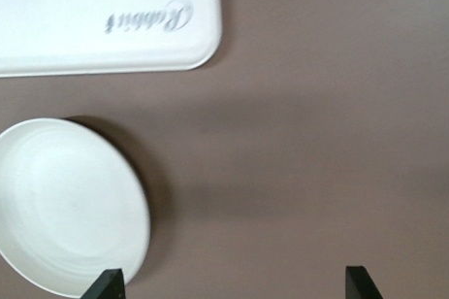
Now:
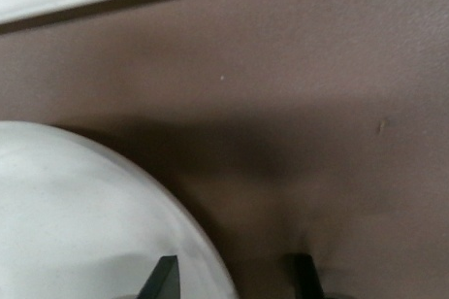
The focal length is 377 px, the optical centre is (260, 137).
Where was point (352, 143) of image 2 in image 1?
[188, 132]
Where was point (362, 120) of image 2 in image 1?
[192, 124]
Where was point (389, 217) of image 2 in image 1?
[201, 161]
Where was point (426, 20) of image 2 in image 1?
[213, 90]
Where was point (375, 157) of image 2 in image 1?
[196, 138]
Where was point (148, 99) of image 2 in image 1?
[110, 108]
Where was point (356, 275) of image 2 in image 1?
[190, 183]
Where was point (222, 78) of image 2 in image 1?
[141, 103]
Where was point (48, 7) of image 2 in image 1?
[69, 66]
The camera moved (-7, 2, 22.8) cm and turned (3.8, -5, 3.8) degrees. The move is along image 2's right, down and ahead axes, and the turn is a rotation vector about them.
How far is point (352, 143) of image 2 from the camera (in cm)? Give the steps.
In image 1: (188, 132)
Lens distortion: small
With the camera's turn undone = (188, 132) rotated by (-3.8, 5, -3.8) degrees = (222, 161)
Disparity in x = 222 - 352 = -130 px
Pixels from centre = 222 - 260 = -38 px
Depth = (focal length × move right - pixels from centre × move ahead) / disparity = (377 × (-7) - (-38) × 22.8) / (-130) = (-2639 - (-866.4)) / (-130) = -1772.6 / (-130) = 13.6 cm
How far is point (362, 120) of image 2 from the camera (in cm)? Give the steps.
In image 1: (192, 124)
Lens distortion: small
With the camera's turn undone = (192, 124) rotated by (-3.8, 5, -3.8) degrees = (226, 152)
Disparity in x = 226 - 362 = -136 px
Pixels from centre = 226 - 260 = -34 px
Depth = (focal length × move right - pixels from centre × move ahead) / disparity = (377 × (-7) - (-34) × 22.8) / (-136) = (-2639 - (-775.2)) / (-136) = -1863.8 / (-136) = 13.7 cm
